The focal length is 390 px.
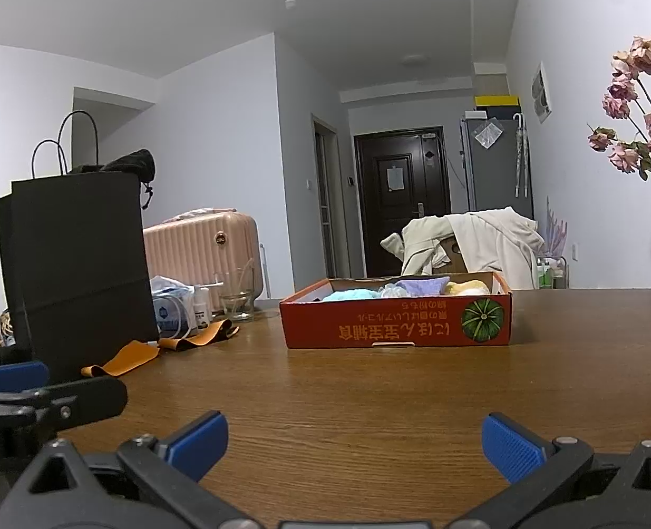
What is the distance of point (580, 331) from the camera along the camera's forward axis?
0.486m

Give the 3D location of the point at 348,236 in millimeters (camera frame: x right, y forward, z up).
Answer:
(275, 4825, 348)

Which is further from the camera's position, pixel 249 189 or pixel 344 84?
pixel 344 84

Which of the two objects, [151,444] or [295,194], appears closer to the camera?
[151,444]

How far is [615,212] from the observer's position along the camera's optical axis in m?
1.209

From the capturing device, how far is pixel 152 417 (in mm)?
378

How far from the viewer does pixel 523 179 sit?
2.952 metres

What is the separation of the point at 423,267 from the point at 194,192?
8.651 ft

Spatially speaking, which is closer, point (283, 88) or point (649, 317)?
point (649, 317)

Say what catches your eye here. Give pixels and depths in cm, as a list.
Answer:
- orange cardboard box [398, 324]: 52.0 cm

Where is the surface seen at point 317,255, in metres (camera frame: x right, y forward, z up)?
(-0.078, 3.835, 0.085)

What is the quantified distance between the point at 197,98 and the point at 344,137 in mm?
2089

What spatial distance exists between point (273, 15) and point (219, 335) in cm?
298.8

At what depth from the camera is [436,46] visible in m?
3.431

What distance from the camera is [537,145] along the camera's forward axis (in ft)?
8.352

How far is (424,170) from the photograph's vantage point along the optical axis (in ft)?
16.072

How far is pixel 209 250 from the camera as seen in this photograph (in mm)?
894

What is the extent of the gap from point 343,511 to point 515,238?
1.268m
